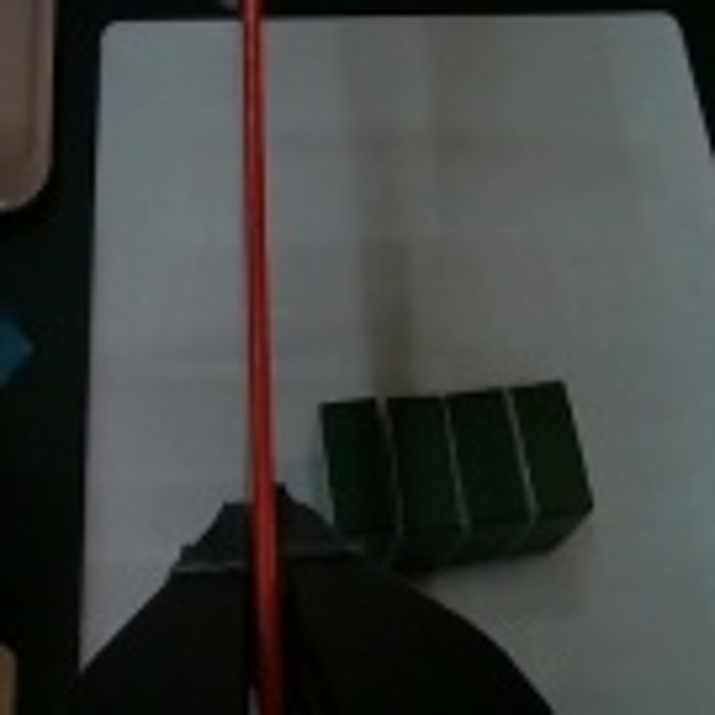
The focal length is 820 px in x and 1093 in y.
In this image, the surface at [87, 156] is behind the surface at [113, 606] by roughly 6 cm.
Measured from the camera, the surface at [177, 235] sits behind the surface at [45, 595] by 5 cm.
The photo places the surface at [161, 463] at a depth of 29 cm.
